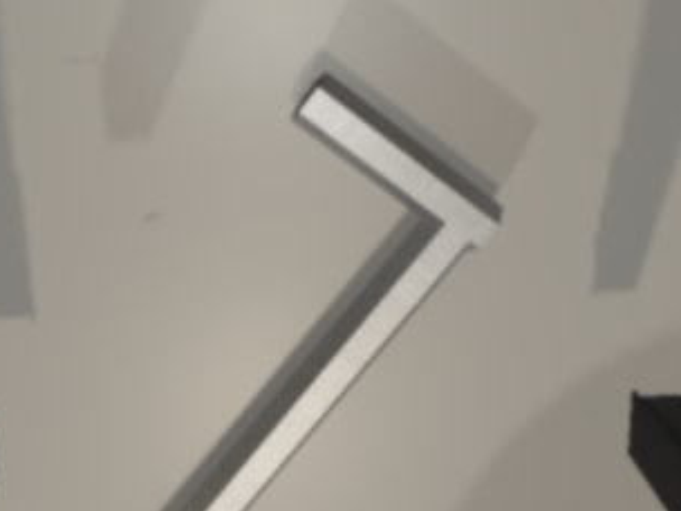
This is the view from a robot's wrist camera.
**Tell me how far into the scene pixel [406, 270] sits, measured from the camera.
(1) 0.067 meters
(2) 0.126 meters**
(2)

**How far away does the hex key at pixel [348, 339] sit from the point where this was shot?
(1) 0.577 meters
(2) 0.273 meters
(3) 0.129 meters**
(3)

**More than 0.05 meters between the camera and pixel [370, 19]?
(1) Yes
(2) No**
(1)

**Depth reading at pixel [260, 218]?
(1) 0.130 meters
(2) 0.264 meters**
(1)

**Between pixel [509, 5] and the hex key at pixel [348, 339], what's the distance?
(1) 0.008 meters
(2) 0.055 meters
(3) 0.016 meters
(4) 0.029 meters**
(2)

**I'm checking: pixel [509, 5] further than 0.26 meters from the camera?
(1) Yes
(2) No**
(2)

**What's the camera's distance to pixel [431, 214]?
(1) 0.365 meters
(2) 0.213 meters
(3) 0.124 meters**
(3)

